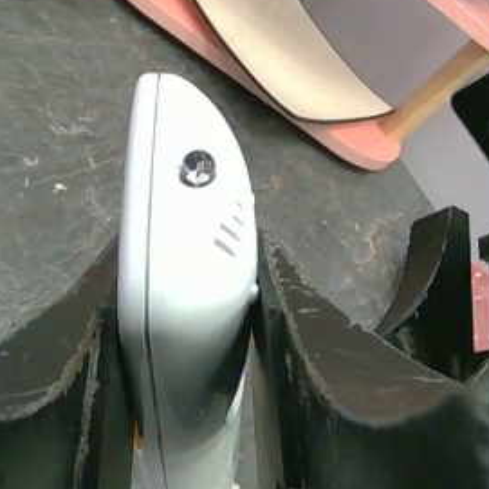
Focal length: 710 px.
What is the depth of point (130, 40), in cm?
61.9
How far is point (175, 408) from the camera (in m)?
0.112
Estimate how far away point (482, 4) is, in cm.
67.2
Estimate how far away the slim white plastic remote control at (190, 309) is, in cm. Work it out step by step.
Real span ≈ 1.9 cm
Edge pixels: (116, 305), (250, 313)
Apparent span = sqrt((250 - 116)^2 + (313 - 305)^2) = 134 px
Depth = focal length * real span / apparent span = 710 * 1.9 / 134 = 10.1 cm
